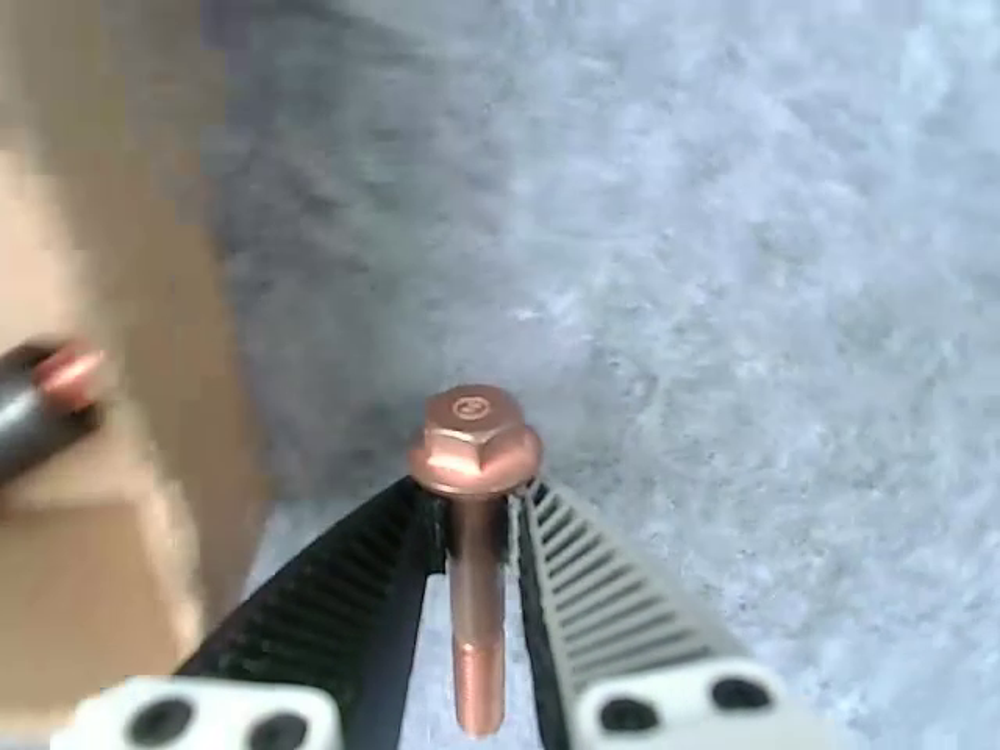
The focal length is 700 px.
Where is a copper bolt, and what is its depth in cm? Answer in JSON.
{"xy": [67, 374], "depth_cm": 11.4}
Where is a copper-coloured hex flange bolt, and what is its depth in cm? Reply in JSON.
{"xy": [477, 449], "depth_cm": 11.2}
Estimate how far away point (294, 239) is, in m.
0.115
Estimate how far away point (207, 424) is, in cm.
10.0
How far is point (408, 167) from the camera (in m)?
0.111
